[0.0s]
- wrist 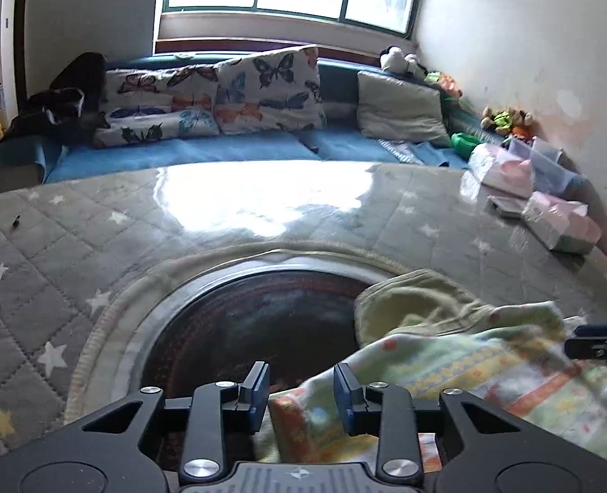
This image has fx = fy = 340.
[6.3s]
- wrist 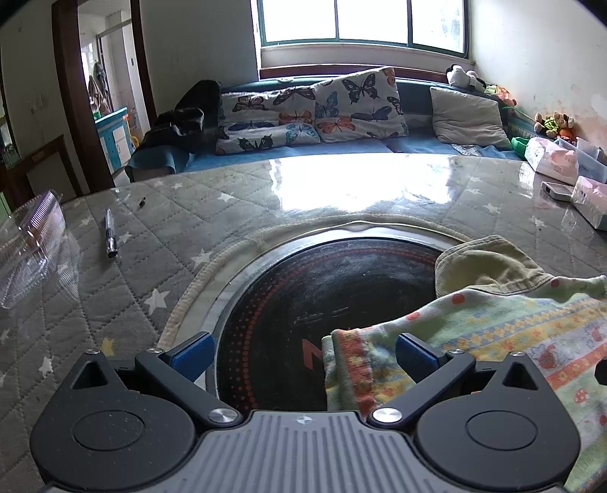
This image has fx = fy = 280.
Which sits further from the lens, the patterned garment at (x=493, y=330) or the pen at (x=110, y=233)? The farther one is the pen.
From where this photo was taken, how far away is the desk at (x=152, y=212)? Close to 33.2 cm.
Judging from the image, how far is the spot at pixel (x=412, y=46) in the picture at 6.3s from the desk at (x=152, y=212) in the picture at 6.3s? I get 285.7 cm.
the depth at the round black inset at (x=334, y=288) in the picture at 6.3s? The camera is 21.9 cm from the round black inset at (x=334, y=288) in the picture at 6.3s.
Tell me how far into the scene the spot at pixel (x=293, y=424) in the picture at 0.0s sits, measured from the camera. Estimated at 13.4 cm.
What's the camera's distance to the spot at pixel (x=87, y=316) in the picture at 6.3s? Roughly 20.1 cm.
